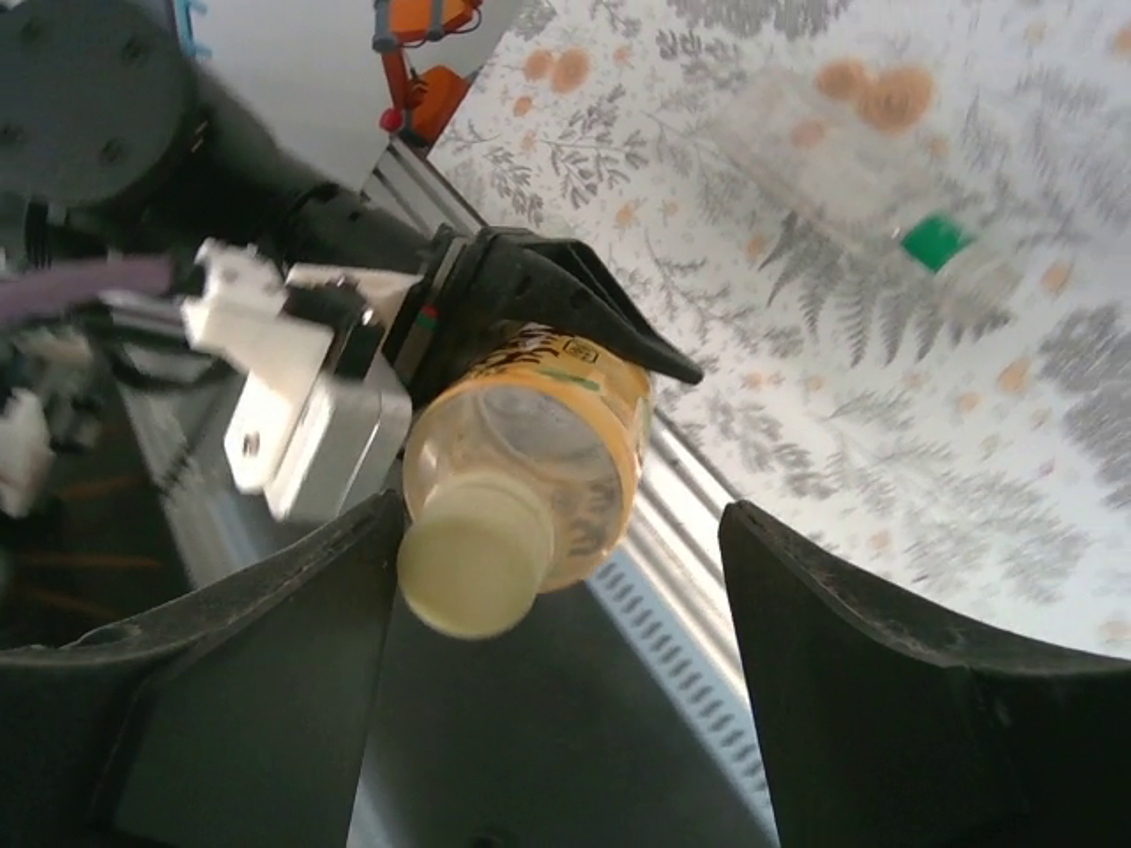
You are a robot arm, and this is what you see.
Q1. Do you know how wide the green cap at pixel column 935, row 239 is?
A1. 2.9 cm

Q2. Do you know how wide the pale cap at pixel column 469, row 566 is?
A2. 2.9 cm

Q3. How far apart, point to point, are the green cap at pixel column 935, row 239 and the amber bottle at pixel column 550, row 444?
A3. 30.5 cm

